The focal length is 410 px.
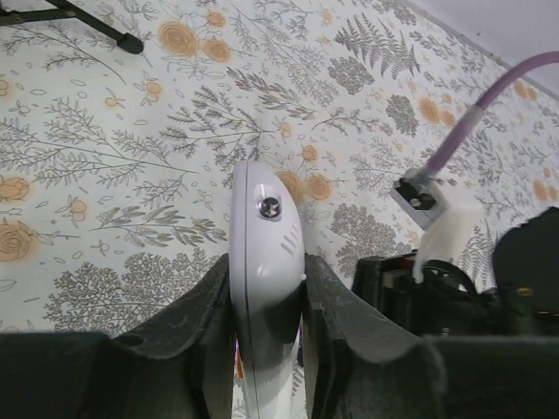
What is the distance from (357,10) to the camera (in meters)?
0.56

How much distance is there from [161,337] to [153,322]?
12mm

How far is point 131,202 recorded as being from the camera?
0.34 m

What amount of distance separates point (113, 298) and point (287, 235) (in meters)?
0.24

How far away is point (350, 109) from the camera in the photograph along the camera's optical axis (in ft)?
1.64

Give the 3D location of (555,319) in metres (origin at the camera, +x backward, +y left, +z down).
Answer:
(-0.156, -0.107, 0.043)

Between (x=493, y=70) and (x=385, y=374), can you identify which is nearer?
(x=385, y=374)

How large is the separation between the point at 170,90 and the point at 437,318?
11.72 inches

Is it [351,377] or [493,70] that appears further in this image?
[493,70]

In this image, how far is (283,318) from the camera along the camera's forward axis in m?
0.12

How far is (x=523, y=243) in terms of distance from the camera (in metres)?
0.18

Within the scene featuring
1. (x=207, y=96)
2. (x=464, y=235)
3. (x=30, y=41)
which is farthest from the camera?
(x=207, y=96)

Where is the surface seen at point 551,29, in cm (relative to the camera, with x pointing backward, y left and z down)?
(-69.8, -46.8, -31.1)

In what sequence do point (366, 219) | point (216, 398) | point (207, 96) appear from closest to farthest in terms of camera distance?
point (216, 398) < point (207, 96) < point (366, 219)

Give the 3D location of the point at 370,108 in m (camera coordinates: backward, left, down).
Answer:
(-0.519, -0.114, -0.128)

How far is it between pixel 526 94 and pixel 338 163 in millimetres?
509

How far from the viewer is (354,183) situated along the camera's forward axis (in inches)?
18.34

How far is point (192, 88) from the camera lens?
0.40m

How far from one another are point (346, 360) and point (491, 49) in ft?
2.77

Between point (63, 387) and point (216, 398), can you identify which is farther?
point (216, 398)

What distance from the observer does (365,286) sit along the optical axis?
0.26 m

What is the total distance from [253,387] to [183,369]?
0.245 ft

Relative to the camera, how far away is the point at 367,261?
10.11 inches
